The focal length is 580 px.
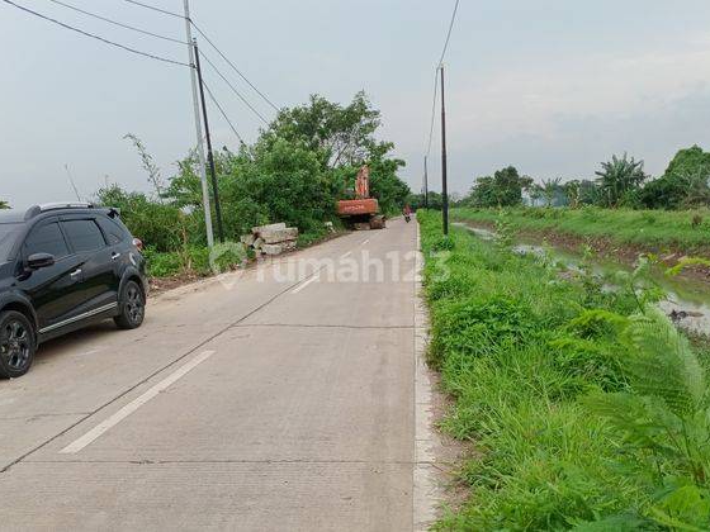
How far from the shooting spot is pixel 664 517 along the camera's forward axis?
65.4 inches

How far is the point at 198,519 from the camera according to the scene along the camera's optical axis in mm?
3167

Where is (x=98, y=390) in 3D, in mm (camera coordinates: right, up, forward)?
(-2459, -1196, 5495)

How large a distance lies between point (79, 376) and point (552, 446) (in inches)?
187

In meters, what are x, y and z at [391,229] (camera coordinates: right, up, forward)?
(2.38, 2.40, 39.02)

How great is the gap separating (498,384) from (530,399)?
14.9 inches

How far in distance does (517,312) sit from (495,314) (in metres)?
0.24

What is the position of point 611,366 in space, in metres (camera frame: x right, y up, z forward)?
(2.20, -0.87, 5.13)

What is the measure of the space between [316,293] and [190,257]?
638 cm

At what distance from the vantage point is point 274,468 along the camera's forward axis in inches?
148

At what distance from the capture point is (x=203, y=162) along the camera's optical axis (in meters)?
17.7

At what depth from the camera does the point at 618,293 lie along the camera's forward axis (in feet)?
25.1

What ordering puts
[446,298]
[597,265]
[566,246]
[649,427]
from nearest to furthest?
[649,427], [446,298], [597,265], [566,246]

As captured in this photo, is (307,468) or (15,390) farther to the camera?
(15,390)

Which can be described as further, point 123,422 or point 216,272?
point 216,272

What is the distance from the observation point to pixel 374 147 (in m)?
54.2

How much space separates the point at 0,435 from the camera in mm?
4465

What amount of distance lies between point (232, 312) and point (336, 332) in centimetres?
249

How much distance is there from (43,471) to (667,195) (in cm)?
4062

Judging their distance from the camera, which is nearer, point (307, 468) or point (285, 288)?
point (307, 468)

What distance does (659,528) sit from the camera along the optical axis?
2.05m

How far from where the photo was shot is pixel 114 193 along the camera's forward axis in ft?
61.4

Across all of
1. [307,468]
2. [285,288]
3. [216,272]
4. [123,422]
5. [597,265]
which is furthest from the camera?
[597,265]
